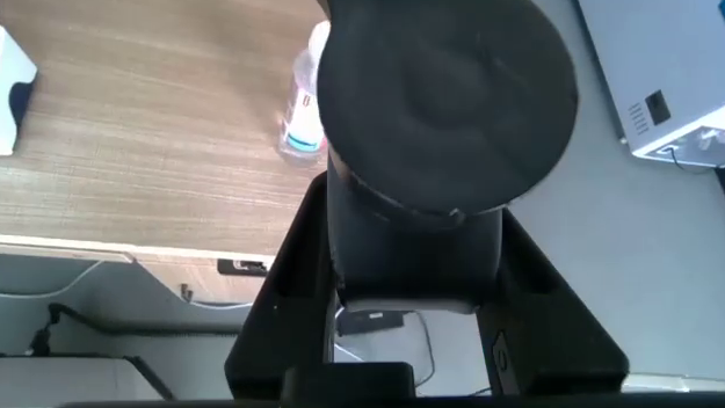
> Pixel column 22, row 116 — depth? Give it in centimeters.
Maybe 38.8 cm.
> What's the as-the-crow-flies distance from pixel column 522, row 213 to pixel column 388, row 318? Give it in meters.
Around 0.771 m.
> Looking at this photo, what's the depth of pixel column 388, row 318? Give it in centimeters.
It's about 116.2 cm away.
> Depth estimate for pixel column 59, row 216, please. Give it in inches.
Close to 14.7 in.
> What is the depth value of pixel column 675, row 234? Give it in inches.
That's 69.2 in.
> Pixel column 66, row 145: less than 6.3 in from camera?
Nope
